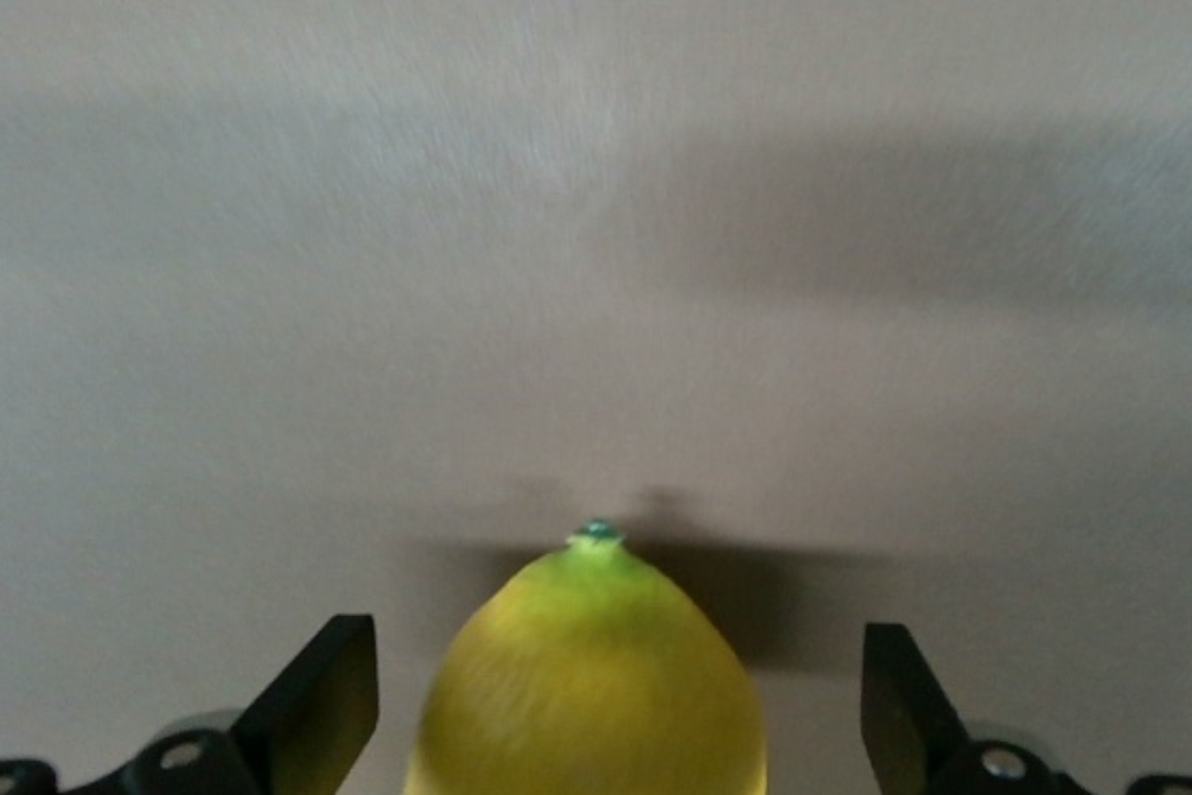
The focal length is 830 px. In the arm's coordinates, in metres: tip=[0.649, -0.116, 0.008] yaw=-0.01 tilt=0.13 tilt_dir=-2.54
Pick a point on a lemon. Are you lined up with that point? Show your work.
Lemon: pixel (586, 725)
Going straight down, the gripper lands at: (621, 662)
Error right in the picture ≈ 0.002 m
Error up in the picture ≈ 0.012 m, after correcting for the viewing angle (in raw pixels, the point is below the landing spot)
Picture right, in the arm's axes = (cos(yaw), sin(yaw)) = (cos(-0.01), sin(-0.01)) = (1.000, -0.010)
Picture up, in the arm's axes = (-sin(yaw), cos(yaw)) = (0.010, 1.000)
Move = error right × picture right + error up × picture up = 0.002 × (1.000, -0.010) + 0.012 × (0.010, 1.000) = (0.002, 0.012) m
Goal = tip + move = (0.649, -0.116) + (0.002, 0.012) = (0.651, -0.104) m
Distance to move = √(0.002² + 0.012²) = 0.012 m
Lined up (within 0.02 m)? 0.012 < 0.02, so yes
